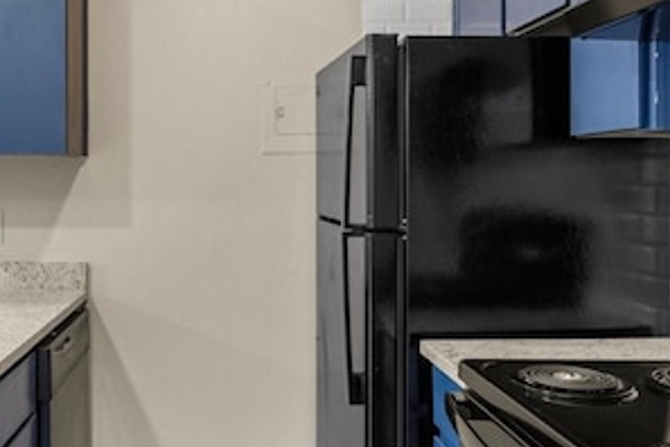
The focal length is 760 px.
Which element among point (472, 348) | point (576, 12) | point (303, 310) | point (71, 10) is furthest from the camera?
point (303, 310)

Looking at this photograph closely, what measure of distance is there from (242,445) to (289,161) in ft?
3.37

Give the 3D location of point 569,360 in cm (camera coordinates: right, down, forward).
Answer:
(49, 29, 173)

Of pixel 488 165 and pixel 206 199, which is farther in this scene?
pixel 206 199

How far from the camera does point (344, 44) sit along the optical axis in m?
2.71

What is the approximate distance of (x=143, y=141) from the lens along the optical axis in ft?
8.62

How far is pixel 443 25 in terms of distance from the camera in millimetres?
2771

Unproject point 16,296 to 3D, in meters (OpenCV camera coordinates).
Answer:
(-1.09, 0.25, 2.48)

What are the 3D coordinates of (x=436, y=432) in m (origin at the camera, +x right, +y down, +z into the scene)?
(0.23, 0.48, 1.86)

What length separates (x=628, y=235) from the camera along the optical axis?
202 cm

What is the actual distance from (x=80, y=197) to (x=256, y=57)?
80 cm

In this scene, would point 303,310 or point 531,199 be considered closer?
point 531,199

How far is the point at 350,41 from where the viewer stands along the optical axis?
2.72m

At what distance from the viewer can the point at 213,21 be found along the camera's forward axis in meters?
2.65

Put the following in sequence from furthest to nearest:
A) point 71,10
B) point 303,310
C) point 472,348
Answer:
point 303,310, point 71,10, point 472,348

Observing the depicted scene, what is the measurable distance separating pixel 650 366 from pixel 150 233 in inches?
64.6

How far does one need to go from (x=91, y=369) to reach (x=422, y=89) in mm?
1575

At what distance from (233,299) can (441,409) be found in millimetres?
1089

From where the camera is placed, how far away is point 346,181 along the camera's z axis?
2.09m

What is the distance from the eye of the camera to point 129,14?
102 inches

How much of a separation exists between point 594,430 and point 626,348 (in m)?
0.69

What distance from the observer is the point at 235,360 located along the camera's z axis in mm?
2725
